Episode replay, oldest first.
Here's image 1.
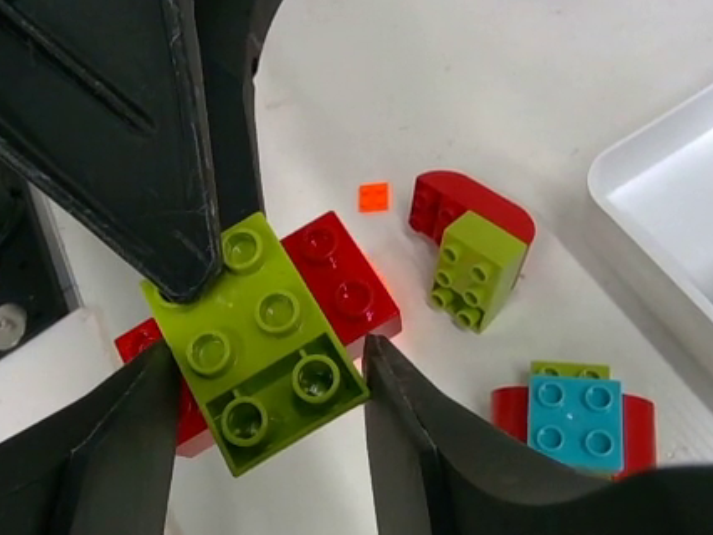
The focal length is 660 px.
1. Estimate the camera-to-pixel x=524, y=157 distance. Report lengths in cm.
About 35.2 cm from the camera.
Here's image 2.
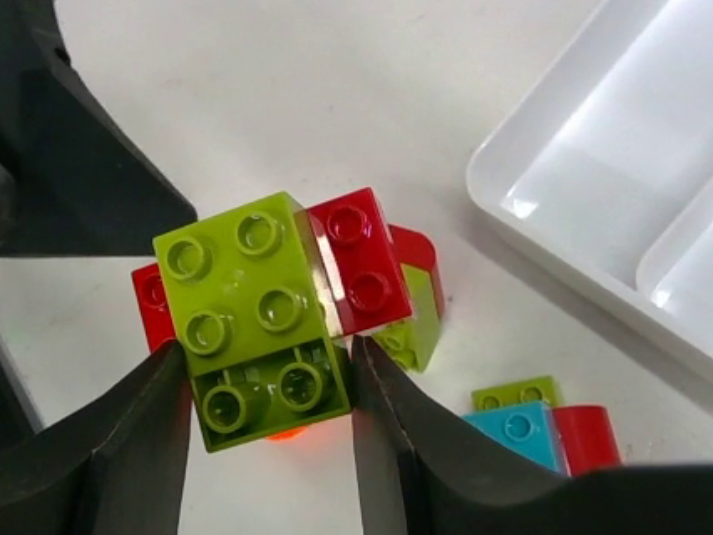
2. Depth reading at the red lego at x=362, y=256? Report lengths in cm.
Maybe 15.1 cm.
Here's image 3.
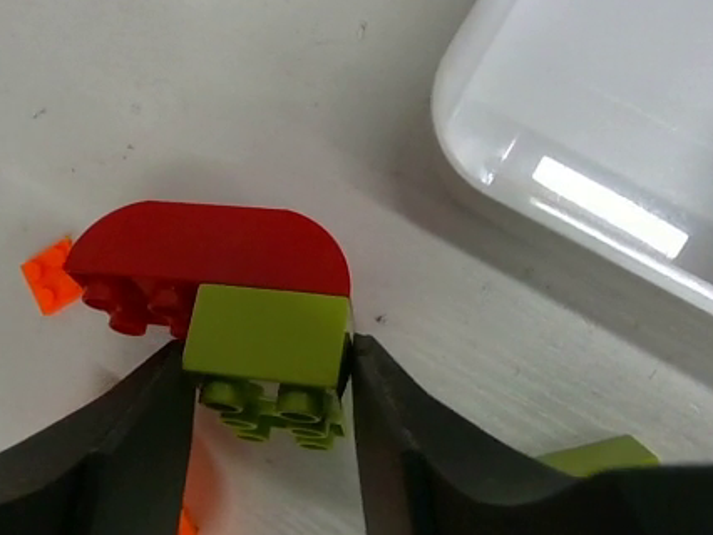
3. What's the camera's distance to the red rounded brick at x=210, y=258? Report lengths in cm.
About 13.6 cm.
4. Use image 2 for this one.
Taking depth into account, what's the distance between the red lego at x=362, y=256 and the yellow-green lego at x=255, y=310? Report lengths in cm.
Roughly 3.3 cm in a straight line.
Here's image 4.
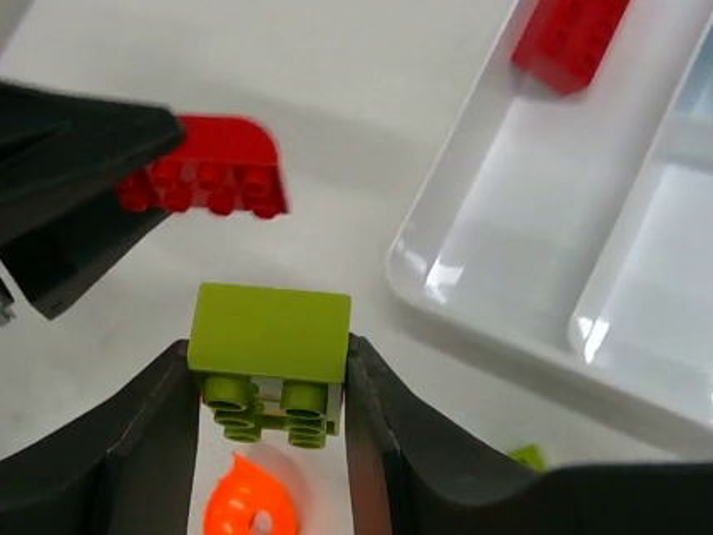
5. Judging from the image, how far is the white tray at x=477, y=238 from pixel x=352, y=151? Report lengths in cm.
About 8.9 cm, straight-line.
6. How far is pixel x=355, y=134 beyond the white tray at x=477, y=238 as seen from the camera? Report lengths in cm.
5.1 cm.
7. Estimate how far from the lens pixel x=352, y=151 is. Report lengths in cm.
The depth is 35.3 cm.
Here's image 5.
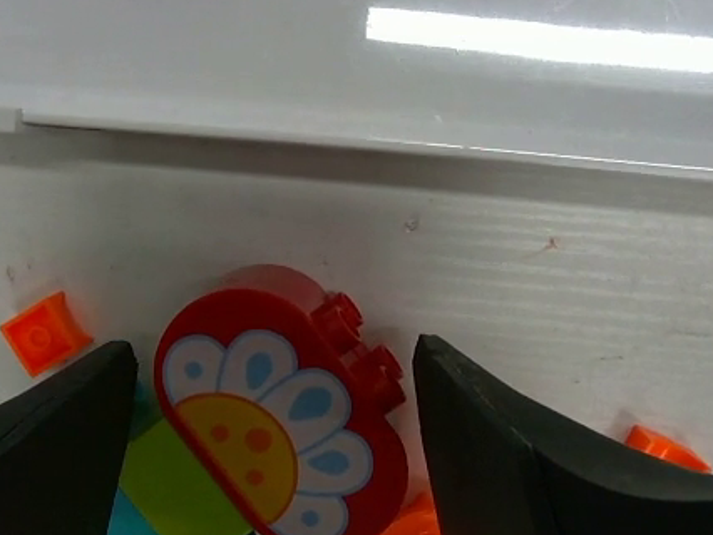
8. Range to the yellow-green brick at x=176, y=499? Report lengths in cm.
Roughly 14.1 cm from the viewpoint.
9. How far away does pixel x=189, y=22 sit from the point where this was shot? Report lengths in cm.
Somewhere near 15.1 cm.
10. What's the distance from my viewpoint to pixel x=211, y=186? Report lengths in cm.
16.0 cm.
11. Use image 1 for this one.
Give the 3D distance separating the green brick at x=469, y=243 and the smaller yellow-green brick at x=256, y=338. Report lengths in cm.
They're about 17.7 cm apart.
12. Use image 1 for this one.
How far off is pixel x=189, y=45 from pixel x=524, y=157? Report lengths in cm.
It comes to 25.0 cm.
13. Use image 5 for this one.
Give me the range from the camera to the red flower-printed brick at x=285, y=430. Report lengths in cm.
Roughly 13.7 cm from the viewpoint.
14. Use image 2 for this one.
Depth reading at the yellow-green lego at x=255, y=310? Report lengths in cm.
Looks like 12.8 cm.
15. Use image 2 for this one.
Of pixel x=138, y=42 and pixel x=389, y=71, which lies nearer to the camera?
I'd say pixel x=389, y=71.
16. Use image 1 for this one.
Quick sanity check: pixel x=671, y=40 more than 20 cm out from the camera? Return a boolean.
True
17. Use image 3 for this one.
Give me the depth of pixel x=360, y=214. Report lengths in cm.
Estimated at 16.9 cm.
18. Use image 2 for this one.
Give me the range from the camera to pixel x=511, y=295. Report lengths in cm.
Roughly 29.1 cm from the viewpoint.
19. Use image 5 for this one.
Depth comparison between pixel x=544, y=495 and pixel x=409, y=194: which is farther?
Pixel x=409, y=194 is the farther one.
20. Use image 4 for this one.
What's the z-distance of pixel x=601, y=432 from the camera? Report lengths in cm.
That's 26.2 cm.
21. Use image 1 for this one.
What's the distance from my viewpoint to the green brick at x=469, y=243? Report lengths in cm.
Approximately 29.3 cm.
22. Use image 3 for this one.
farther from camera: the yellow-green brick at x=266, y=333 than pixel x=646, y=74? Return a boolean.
False
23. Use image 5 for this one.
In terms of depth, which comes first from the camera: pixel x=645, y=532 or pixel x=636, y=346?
pixel x=645, y=532
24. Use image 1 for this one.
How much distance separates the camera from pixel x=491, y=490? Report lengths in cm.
It's about 6.7 cm away.
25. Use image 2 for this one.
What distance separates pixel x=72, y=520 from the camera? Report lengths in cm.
It's roughly 6.5 cm from the lens.
